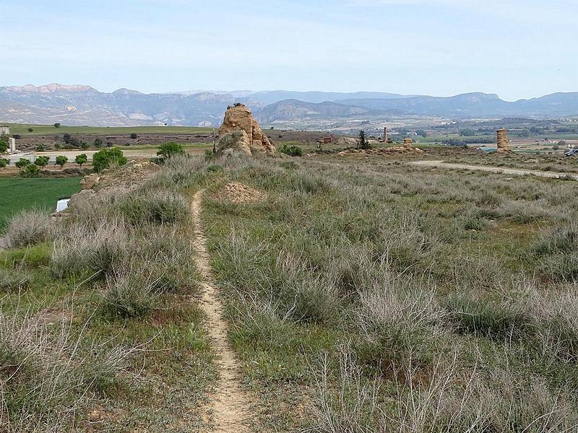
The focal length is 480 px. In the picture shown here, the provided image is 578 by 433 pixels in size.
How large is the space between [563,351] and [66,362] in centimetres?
447

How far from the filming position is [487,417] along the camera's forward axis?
304 cm

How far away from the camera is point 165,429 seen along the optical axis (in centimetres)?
337

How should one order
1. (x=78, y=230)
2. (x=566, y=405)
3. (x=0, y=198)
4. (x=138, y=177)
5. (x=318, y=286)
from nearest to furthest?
(x=566, y=405), (x=318, y=286), (x=78, y=230), (x=138, y=177), (x=0, y=198)

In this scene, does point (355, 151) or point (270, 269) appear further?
point (355, 151)

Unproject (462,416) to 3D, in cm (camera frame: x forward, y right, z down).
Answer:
(319, 116, 134)

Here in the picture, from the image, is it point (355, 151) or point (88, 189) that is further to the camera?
point (355, 151)

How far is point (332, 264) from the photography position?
21.7 ft

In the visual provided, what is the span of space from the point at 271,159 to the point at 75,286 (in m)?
18.8

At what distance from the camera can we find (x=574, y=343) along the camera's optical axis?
15.1 feet

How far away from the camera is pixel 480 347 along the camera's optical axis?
4.74 meters

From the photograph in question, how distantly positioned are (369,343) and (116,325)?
2.57 metres

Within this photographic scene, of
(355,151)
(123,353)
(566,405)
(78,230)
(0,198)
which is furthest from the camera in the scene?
(355,151)

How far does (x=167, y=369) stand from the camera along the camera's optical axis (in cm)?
414

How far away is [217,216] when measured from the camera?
416 inches

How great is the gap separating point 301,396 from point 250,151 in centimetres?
2135

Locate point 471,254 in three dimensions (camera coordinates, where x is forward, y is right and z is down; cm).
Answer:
(888, 340, 71)

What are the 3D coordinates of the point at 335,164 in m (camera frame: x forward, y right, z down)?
(36.25, 3.55, -3.99)

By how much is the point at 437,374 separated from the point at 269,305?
5.86 ft

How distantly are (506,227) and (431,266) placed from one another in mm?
5775

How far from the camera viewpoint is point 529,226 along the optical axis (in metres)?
12.1

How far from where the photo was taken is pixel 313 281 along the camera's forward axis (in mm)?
5879
